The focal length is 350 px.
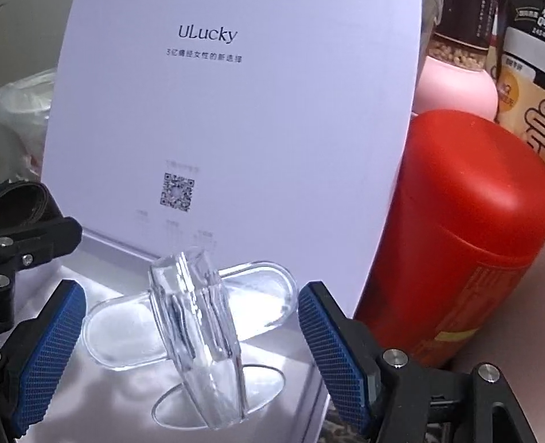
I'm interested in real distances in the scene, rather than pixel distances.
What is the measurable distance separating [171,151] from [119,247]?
0.235ft

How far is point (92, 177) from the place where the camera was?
201 millimetres

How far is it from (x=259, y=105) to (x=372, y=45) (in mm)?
66

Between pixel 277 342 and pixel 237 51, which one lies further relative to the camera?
pixel 277 342

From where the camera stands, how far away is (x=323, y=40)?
0.523ft

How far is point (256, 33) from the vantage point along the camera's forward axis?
0.164m

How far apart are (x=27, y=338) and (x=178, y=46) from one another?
166 mm

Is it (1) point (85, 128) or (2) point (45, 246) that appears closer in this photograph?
(2) point (45, 246)

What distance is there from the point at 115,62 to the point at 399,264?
0.655ft

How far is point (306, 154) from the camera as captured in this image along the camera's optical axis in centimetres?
17.2

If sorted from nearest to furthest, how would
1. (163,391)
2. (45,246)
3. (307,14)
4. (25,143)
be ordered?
(45,246) → (307,14) → (163,391) → (25,143)

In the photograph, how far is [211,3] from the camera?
0.165 m

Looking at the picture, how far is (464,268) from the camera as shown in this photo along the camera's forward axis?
14.6 centimetres

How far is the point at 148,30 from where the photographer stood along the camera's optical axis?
175mm

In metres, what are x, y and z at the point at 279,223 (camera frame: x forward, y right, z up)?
(0.182, 0.004, -0.001)

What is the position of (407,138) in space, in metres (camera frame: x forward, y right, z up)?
(0.164, 0.069, 0.039)

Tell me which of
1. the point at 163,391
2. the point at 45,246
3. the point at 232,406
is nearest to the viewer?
the point at 232,406

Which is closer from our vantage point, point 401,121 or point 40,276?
point 401,121

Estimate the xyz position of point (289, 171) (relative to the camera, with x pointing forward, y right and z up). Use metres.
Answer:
(0.176, 0.009, 0.025)

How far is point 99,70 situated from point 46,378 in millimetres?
186

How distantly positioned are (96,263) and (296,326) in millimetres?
143

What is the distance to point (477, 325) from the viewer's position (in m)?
0.174

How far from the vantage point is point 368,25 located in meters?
0.153
